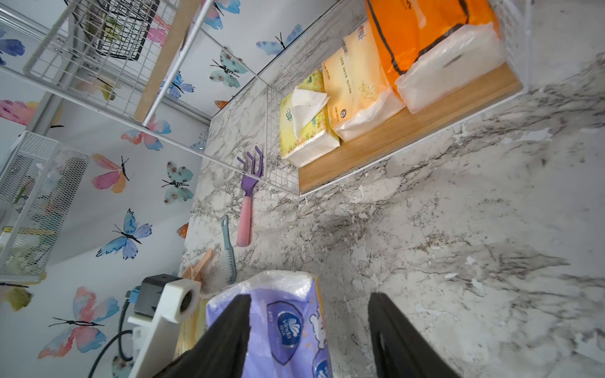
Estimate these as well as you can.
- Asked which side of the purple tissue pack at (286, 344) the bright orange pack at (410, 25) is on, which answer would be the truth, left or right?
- Right
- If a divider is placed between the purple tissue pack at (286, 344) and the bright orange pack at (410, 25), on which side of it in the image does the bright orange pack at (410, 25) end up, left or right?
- Right
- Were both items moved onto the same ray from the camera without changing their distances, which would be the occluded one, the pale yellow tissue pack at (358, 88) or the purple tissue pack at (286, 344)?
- The pale yellow tissue pack
